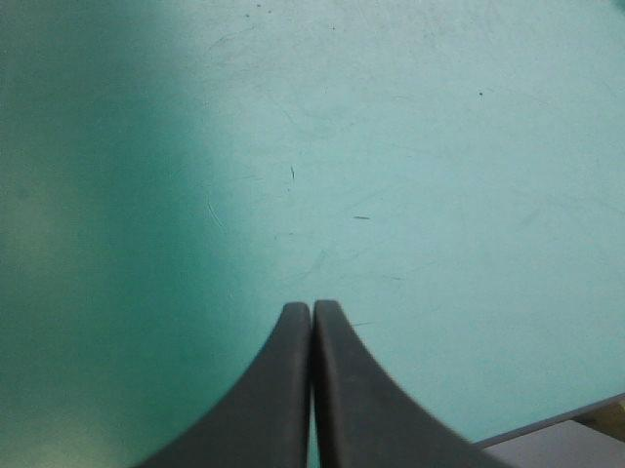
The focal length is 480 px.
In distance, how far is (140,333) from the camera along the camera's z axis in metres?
0.255

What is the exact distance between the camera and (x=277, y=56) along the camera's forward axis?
34.4cm

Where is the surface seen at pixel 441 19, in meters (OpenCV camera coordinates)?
(0.099, -0.143, 0.363)

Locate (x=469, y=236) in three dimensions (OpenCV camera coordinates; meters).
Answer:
(0.094, 0.016, 0.284)

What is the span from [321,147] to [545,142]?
0.144 metres

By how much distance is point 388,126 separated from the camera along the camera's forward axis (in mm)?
318

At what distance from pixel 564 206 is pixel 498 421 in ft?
0.440

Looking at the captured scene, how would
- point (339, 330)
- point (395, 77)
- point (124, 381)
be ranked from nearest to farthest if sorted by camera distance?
point (339, 330) → point (124, 381) → point (395, 77)

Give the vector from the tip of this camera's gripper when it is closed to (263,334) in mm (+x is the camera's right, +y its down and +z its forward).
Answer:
(-26, 35, 137)

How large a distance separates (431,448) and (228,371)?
0.202m

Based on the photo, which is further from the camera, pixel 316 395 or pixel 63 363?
pixel 63 363

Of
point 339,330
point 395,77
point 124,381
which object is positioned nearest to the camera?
point 339,330

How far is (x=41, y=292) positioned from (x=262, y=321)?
0.120m

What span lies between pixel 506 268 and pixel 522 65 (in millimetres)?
156

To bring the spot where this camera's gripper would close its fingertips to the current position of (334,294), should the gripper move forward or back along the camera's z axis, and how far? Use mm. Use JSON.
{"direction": "forward", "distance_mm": 147}

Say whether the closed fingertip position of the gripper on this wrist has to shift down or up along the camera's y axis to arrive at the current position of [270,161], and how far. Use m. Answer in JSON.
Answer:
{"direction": "up", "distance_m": 0.062}

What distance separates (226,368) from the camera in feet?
0.817

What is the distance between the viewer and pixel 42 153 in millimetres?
303

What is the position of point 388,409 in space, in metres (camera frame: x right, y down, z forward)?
(0.012, 0.030, 0.072)

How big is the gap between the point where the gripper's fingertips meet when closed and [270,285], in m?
0.151

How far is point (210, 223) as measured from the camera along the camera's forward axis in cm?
28.4

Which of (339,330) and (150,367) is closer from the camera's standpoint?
(339,330)

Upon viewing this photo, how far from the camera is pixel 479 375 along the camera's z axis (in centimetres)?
25.1

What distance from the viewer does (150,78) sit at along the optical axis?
1.088ft

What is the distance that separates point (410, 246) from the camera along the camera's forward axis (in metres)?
0.281

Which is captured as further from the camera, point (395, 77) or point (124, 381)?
point (395, 77)

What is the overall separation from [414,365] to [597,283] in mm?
116
